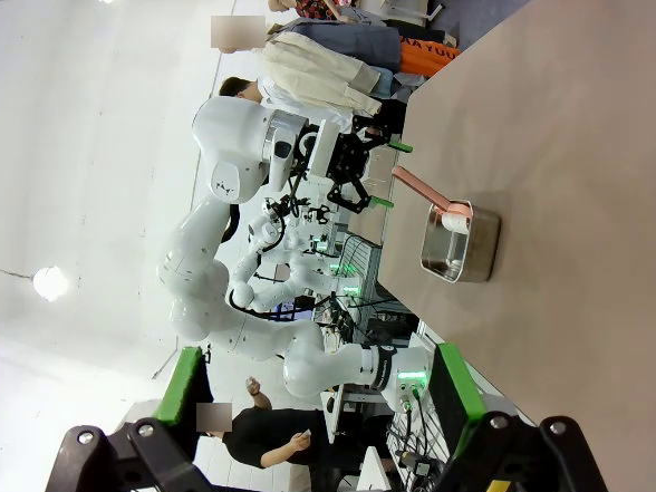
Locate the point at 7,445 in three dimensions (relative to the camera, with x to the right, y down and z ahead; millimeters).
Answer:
(-2693, 1672, 2306)

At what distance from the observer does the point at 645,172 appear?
299 millimetres

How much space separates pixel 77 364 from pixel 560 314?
15.648 feet

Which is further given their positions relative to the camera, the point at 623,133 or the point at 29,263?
the point at 29,263

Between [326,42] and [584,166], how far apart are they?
1.635 metres

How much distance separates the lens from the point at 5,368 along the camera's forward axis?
3135mm

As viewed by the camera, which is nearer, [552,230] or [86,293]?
[552,230]

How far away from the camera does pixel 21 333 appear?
385.3 cm

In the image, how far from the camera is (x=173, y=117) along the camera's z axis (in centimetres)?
421.5

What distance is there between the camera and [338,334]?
2.437 m

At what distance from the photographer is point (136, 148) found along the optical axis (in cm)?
418.2

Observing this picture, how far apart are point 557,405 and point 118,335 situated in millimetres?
5043

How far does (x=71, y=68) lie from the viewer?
384.8 centimetres

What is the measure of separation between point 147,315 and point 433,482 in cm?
437.0

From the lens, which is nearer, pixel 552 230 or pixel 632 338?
pixel 632 338

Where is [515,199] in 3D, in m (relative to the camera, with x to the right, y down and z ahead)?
(0.272, -0.068, 0.542)

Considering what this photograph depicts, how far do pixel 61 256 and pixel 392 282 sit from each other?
4.603 m

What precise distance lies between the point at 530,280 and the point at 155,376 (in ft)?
15.007

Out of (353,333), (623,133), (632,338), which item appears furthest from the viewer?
(353,333)

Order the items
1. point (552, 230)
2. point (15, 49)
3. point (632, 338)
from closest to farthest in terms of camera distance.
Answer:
point (632, 338) < point (552, 230) < point (15, 49)

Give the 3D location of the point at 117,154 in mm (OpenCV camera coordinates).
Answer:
(-2415, -1054, 4145)

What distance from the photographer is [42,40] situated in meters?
3.652

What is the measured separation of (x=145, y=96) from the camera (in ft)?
13.497
